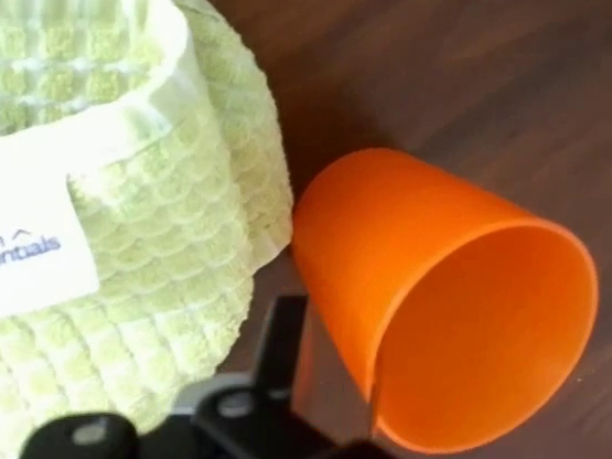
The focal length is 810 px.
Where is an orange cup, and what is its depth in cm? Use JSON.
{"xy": [453, 281], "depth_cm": 27.2}
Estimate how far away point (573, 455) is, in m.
0.420
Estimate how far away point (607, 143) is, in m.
0.329
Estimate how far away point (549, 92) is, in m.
0.302
